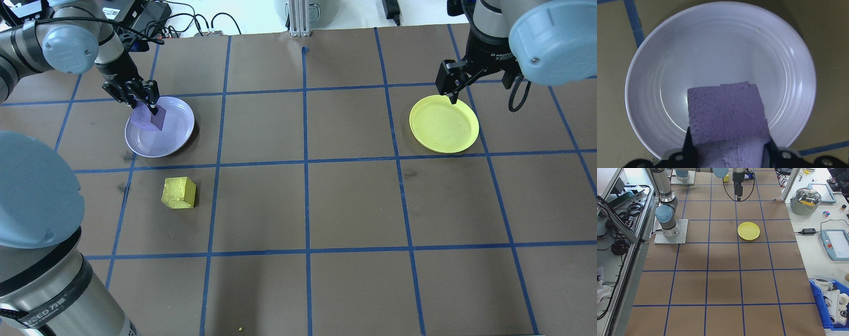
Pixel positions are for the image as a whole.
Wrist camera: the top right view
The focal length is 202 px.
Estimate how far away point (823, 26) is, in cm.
22.4
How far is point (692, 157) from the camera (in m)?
0.112
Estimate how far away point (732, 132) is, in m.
0.126
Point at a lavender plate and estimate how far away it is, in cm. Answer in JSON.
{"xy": [713, 38], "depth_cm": 21.3}
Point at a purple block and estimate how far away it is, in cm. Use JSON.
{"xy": [727, 113], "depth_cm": 13.9}
